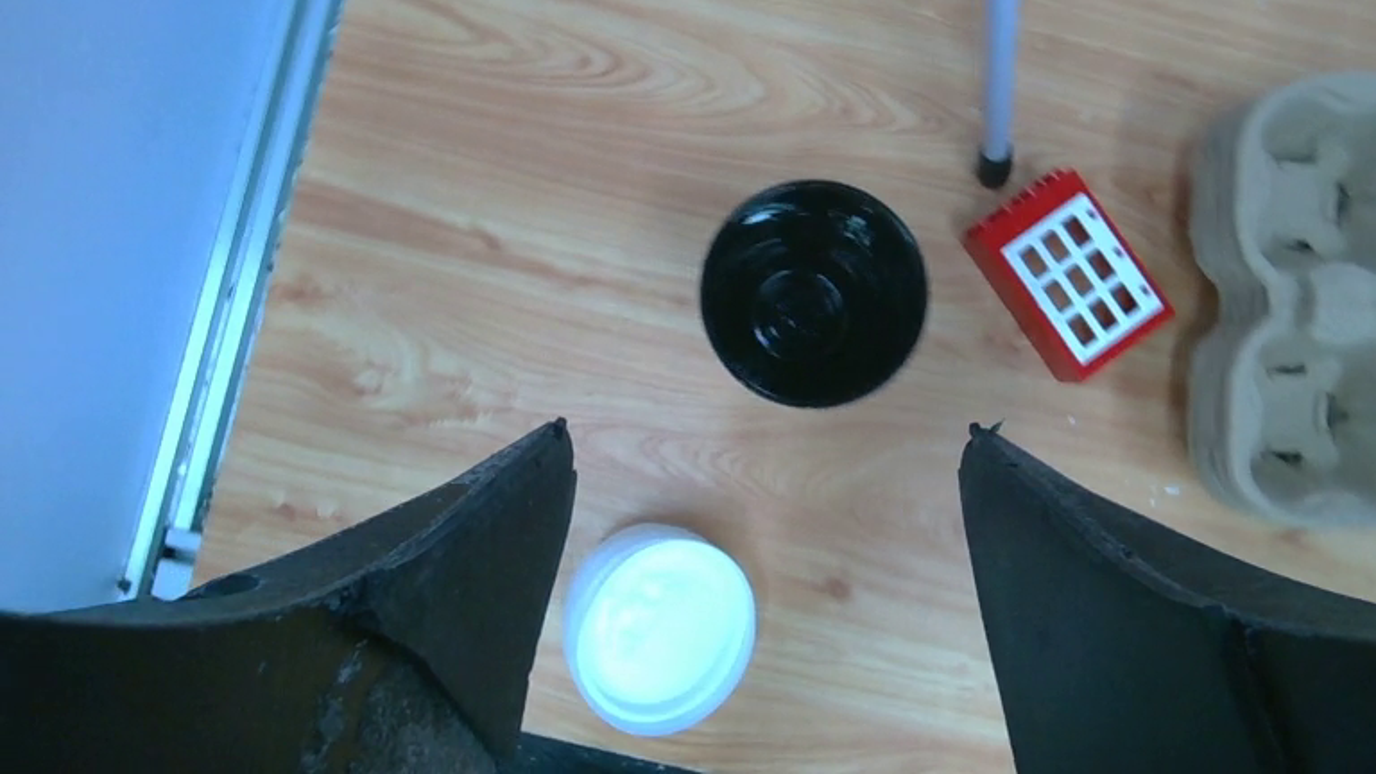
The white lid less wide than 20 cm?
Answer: Yes
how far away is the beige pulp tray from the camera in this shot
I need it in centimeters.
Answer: Estimated at 39.5 cm.
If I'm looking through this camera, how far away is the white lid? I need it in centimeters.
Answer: Around 37.5 cm.
